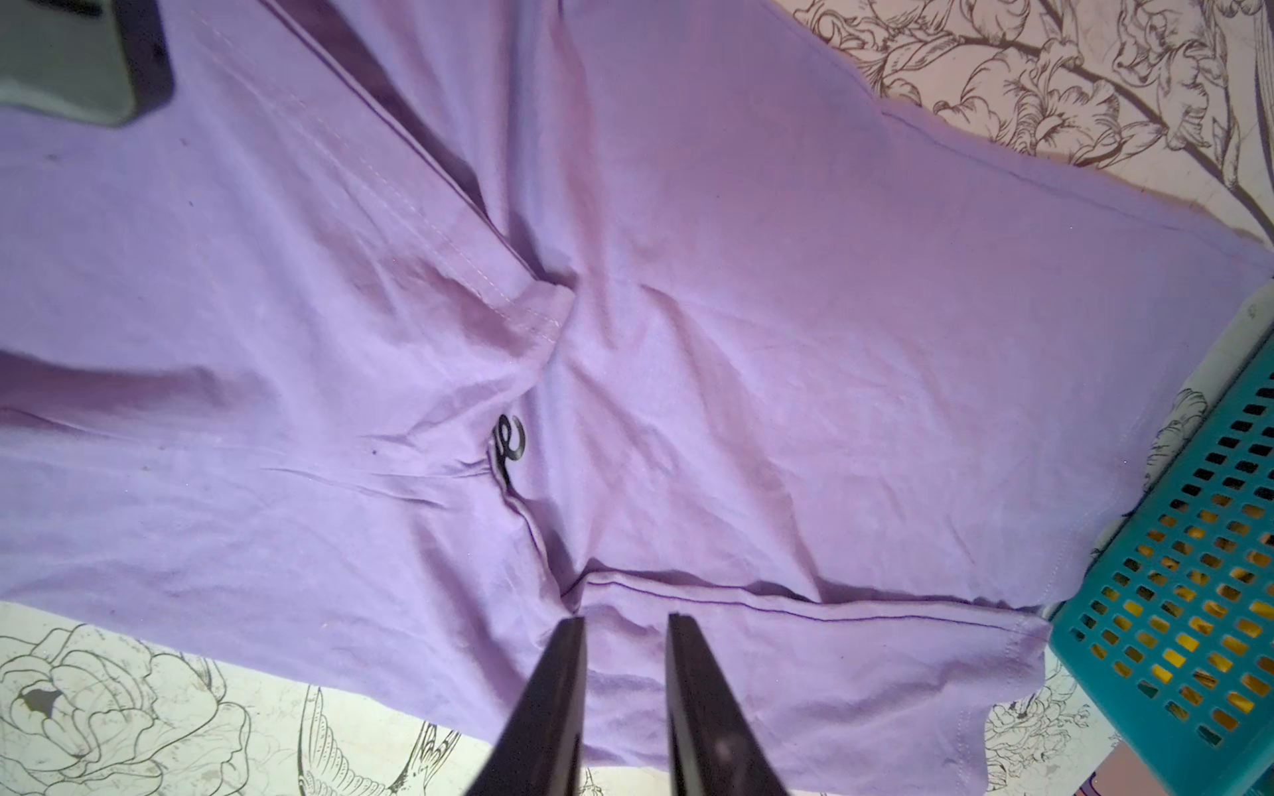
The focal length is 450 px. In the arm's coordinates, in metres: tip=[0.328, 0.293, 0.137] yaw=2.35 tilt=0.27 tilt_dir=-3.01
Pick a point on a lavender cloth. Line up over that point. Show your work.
Lavender cloth: at (860, 377)
Going straight down, the gripper lands at: (587, 437)
Error right in the image ≈ 0.142 m
Error up in the image ≈ 0.023 m
Image right, in the arm's axes = (cos(yaw), sin(yaw)) = (cos(2.35), sin(2.35)) = (-0.703, 0.711)
Image up, in the arm's axes = (-sin(yaw), cos(yaw)) = (-0.711, -0.703)
Move = error right × image right + error up × image up = 0.142 × (-0.703, 0.711) + 0.023 × (-0.711, -0.703) = (-0.116, 0.085) m
Target = tip + move = (0.328, 0.293) + (-0.116, 0.085) = (0.212, 0.378) m
Length of the move = √((-0.116)² + 0.085²) = 0.144 m
Lined up before the move (within 0.02 m)? 0.144 ≥ 0.02, so no
